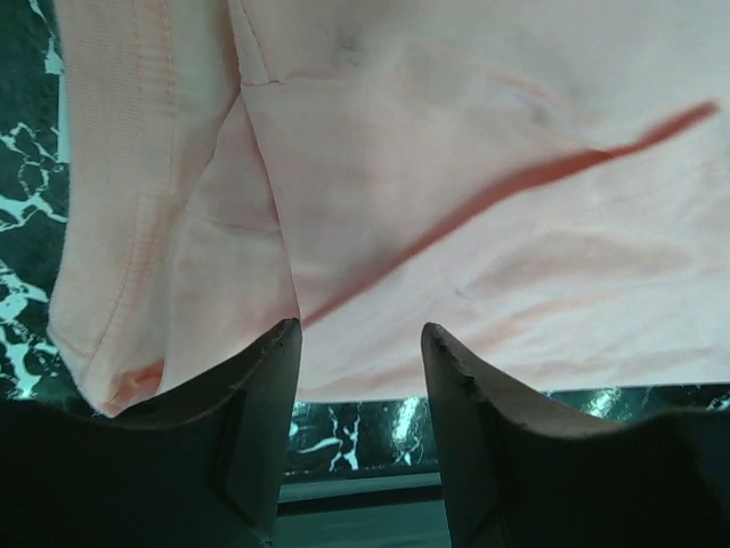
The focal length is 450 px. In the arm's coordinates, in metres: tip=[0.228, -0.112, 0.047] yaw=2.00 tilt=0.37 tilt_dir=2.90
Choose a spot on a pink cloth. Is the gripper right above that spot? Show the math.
Pink cloth: pixel (456, 137)
Spot straight below the gripper: (340, 278)
Offset right in the image ≈ 0.042 m
Offset up in the image ≈ 0.056 m
Image right, in the arm's axes = (cos(yaw), sin(yaw)) = (cos(2.00), sin(2.00)) = (-0.416, 0.909)
Image up, in the arm's axes = (-sin(yaw), cos(yaw)) = (-0.909, -0.416)
Move = offset right × image right + offset up × image up = 0.042 × (-0.416, 0.909) + 0.056 × (-0.909, -0.416) = (-0.068, 0.015) m
New position = tip + move = (0.228, -0.112) + (-0.068, 0.015) = (0.160, -0.097) m
Distance to move = √((-0.068)² + 0.015²) = 0.070 m
Lined up (within 0.02 m)? 0.070 ≥ 0.02, so no
